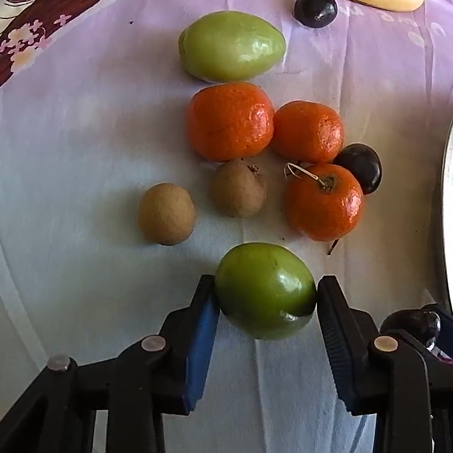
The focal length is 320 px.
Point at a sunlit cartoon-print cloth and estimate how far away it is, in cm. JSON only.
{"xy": [23, 91], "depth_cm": 12.4}
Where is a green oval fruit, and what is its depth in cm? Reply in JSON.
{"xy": [265, 287], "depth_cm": 10.3}
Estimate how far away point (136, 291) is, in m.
0.13
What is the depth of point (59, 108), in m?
0.13
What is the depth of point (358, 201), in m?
0.15
